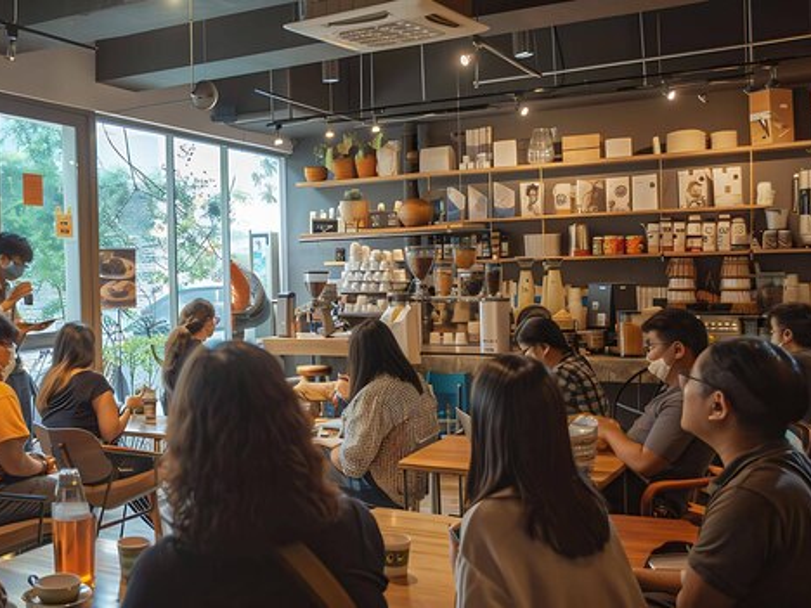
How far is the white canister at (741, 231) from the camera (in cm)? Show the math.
Endpoints: (739, 217), (740, 249)
Physical span ≈ 27.3 cm
Apparent span = √((740 - 739)² + (249 - 217)²) = 32 px
Focal length ≈ 910 px
Depth = focal length × physical span / apparent span = 910 × 27.3 / 32 = 776.3 cm
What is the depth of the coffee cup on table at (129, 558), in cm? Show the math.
Endpoints: (148, 539), (121, 578)
Physical span ≈ 11.2 cm
Apparent span = √((148 - 121)² + (578 - 539)²) = 47 px
Depth = focal length × physical span / apparent span = 910 × 11.2 / 47 = 216.9 cm
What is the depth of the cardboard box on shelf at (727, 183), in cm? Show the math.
Endpoints: (727, 166), (727, 207)
Physical span ≈ 35.1 cm
Apparent span = 207 - 166 = 41 px
Depth = focal length × physical span / apparent span = 910 × 35.1 / 41 = 779.0 cm
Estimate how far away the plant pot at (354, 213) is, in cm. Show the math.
Endpoints: (354, 200), (354, 230)
Physical span ≈ 26.8 cm
Apparent span = 230 - 200 = 30 px
Depth = focal length × physical span / apparent span = 910 × 26.8 / 30 = 812.9 cm
